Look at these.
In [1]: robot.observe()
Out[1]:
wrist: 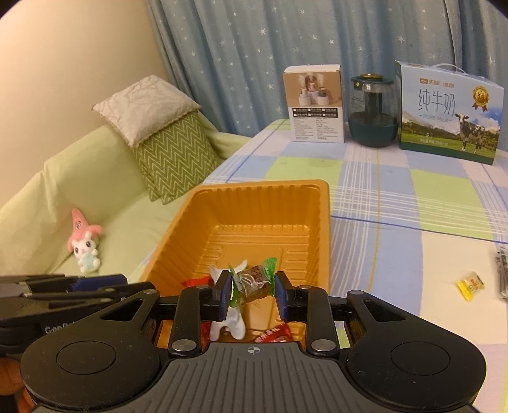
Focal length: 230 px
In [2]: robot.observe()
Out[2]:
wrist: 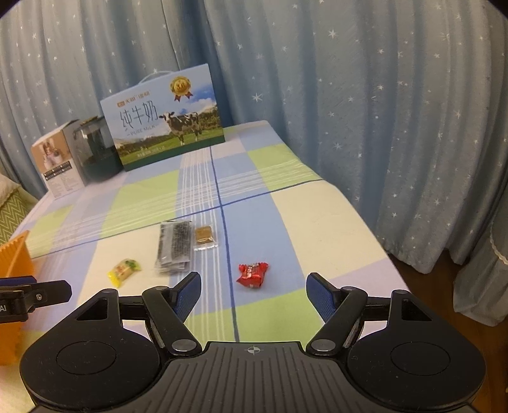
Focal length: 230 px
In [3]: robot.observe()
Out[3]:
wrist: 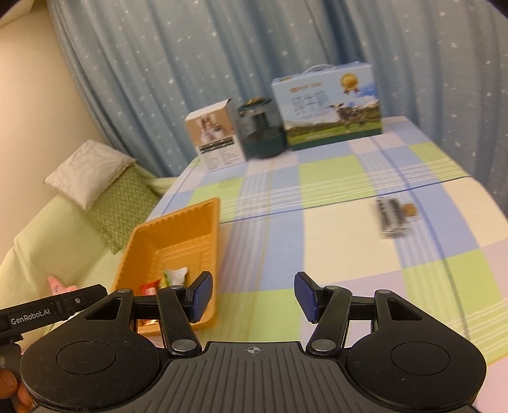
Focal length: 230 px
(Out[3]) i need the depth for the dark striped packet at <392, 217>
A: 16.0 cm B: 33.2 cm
B
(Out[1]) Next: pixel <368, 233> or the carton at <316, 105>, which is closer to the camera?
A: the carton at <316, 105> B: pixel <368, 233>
B
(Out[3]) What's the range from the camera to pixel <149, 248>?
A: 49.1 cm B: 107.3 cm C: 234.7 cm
A
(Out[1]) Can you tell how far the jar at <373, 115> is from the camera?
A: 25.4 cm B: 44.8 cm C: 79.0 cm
B
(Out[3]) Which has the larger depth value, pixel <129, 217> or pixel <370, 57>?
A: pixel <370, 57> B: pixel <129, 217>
B
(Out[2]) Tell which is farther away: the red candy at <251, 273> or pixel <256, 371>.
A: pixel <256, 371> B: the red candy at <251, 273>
B
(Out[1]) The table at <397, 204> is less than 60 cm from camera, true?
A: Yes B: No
A
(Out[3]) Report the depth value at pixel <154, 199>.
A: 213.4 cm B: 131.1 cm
B
